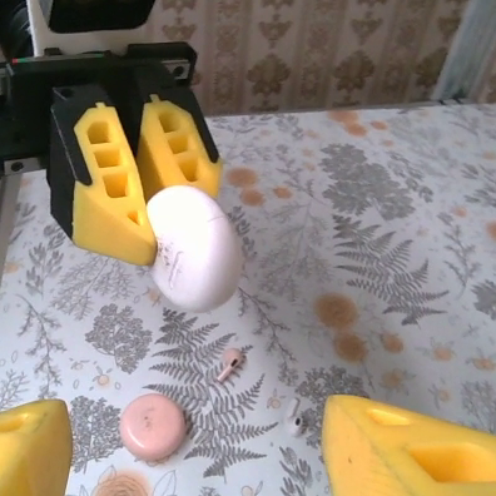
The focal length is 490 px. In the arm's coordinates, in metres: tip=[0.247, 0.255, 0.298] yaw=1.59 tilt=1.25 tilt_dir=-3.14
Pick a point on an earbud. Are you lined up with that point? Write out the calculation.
Earbud: at (233, 357)
Spot straight below the gripper: below the image
Gap right in the image: about 0.048 m
Gap up in the image: about 0.186 m
Image right, in the arm's axes = (cos(yaw), sin(yaw)) = (cos(1.59), sin(1.59)) = (-0.019, 1.000)
Image up, in the arm's axes = (-sin(yaw), cos(yaw)) = (-1.000, -0.019)
Move = gap right * image right + gap up * image up = 0.048 * (-0.019, 1.000) + 0.186 * (-1.000, -0.019) = (-0.187, 0.044) m
New position = tip + move = (0.247, 0.255) + (-0.187, 0.044) = (0.060, 0.299) m
Length of the move = sqrt((-0.187)^2 + 0.044^2) = 0.192 m
Lined up (within 0.02 m)? 0.192 >= 0.02, so no
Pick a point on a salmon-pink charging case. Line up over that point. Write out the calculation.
Salmon-pink charging case: at (153, 420)
Spot straight below the gripper: below the image
Gap right in the image: about -0.019 m
Gap up in the image: about 0.126 m
Image right, in the arm's axes = (cos(yaw), sin(yaw)) = (cos(1.59), sin(1.59)) = (-0.019, 1.000)
Image up, in the arm's axes = (-sin(yaw), cos(yaw)) = (-1.000, -0.019)
Move = gap right * image right + gap up * image up = -0.019 * (-0.019, 1.000) + 0.126 * (-1.000, -0.019) = (-0.126, -0.021) m
New position = tip + move = (0.247, 0.255) + (-0.126, -0.021) = (0.121, 0.234) m
Length of the move = sqrt((-0.126)^2 + (-0.021)^2) = 0.128 m
Lined up to begin with (within 0.02 m)? 0.128 >= 0.02, so no
